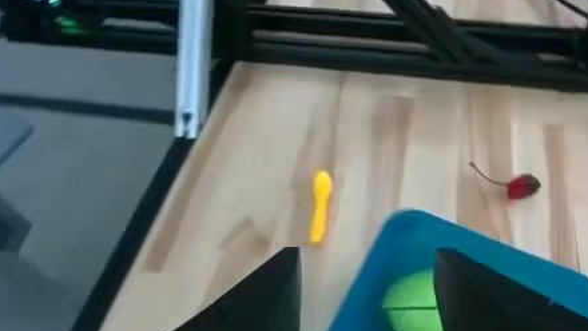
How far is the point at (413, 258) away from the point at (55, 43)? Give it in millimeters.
467
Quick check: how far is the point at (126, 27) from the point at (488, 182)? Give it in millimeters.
410
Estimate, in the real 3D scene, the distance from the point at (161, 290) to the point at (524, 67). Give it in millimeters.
361
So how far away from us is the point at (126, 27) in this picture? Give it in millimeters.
503
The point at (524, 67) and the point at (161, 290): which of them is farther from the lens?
point at (524, 67)
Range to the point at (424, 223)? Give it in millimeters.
253
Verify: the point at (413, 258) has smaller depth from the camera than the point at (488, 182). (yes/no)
yes
